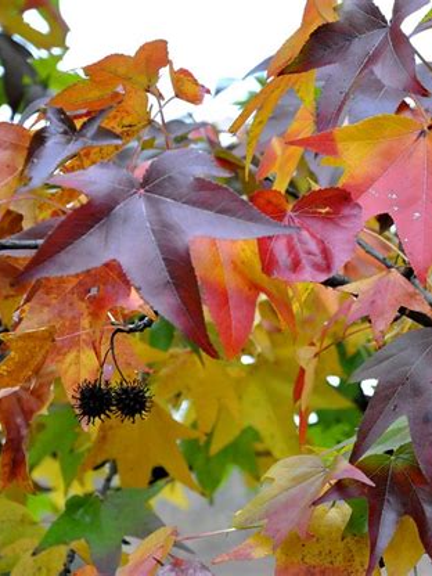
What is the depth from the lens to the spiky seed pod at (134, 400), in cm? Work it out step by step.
Opposite edges: (133, 380), (133, 422)
Physical size across the view ≈ 2.6 cm
Size in the image = 422 - 380 = 42 px
Focal length ≈ 2330 px
Distance = focal length * physical size / size in the image = 2330 * 2.6 / 42 = 144.2 cm
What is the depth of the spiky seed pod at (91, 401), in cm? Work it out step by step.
Opposite edges: (92, 380), (92, 423)
Physical size across the view ≈ 2.7 cm
Size in the image = 423 - 380 = 43 px
Distance = focal length * physical size / size in the image = 2330 * 2.7 / 43 = 146.3 cm
